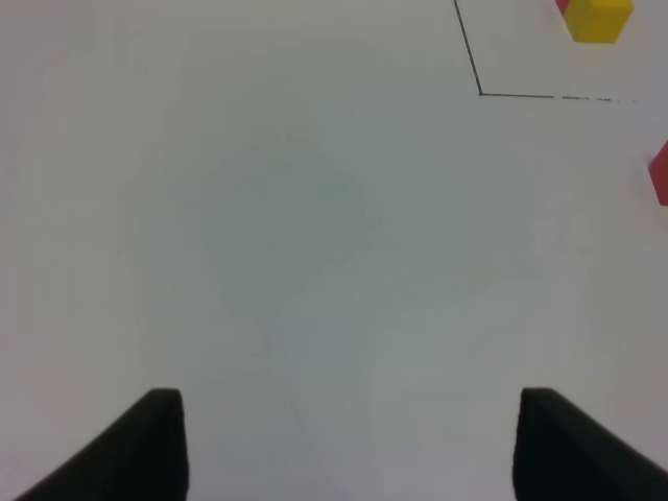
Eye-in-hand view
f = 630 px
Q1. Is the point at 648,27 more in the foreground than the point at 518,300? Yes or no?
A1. No

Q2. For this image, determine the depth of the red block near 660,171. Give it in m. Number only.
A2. 0.425

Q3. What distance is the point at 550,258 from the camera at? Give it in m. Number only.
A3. 0.383

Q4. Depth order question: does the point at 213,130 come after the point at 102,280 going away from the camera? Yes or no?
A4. Yes

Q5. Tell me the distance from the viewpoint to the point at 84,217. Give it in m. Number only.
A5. 0.384

